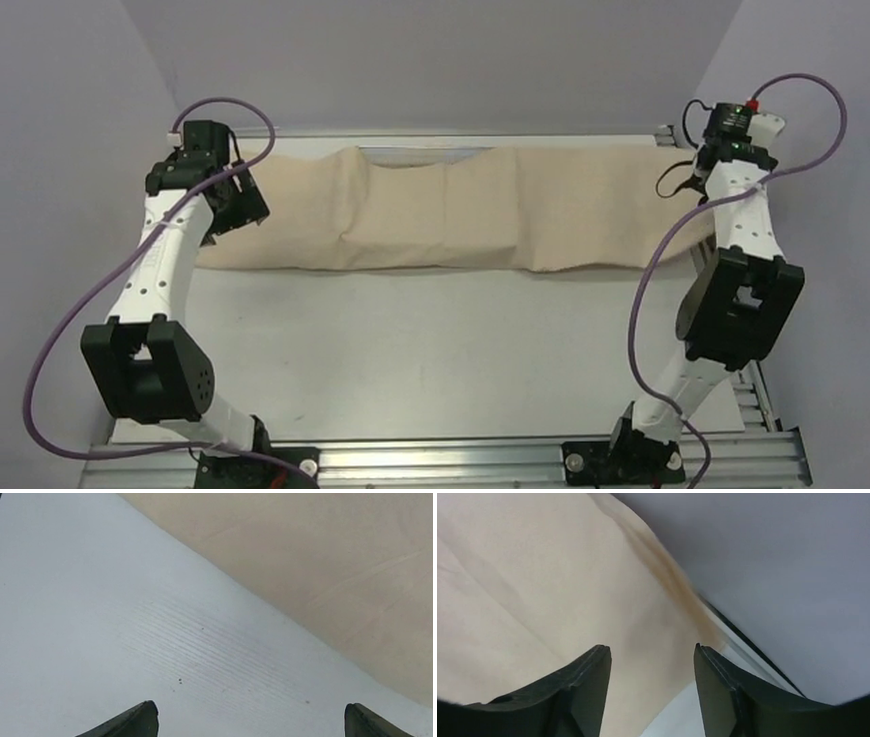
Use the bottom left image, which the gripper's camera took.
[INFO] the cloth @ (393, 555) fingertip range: 21.2 centimeters
